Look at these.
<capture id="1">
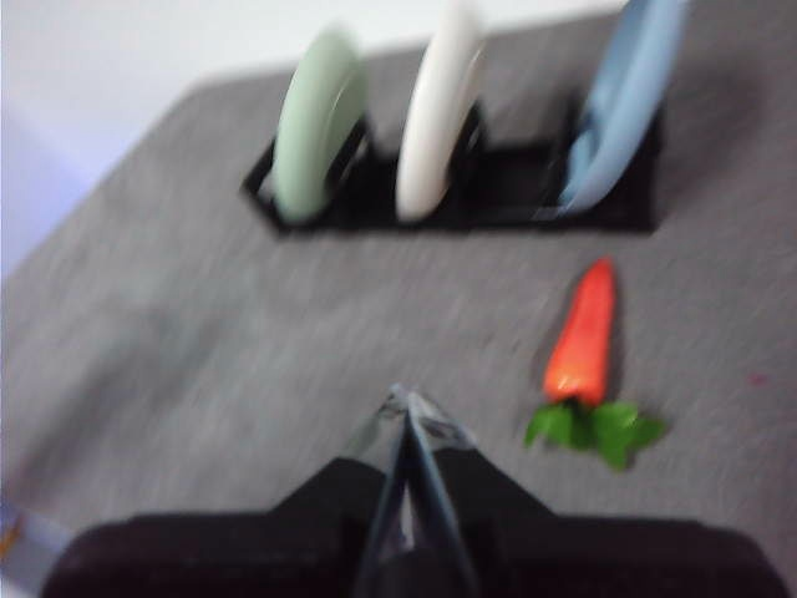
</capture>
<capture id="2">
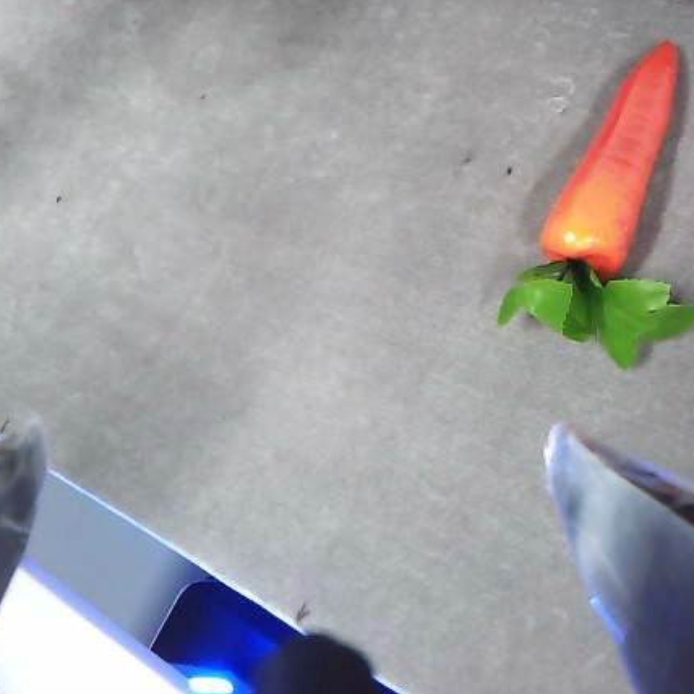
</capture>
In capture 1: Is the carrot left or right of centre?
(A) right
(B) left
A

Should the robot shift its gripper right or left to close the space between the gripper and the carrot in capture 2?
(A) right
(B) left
A

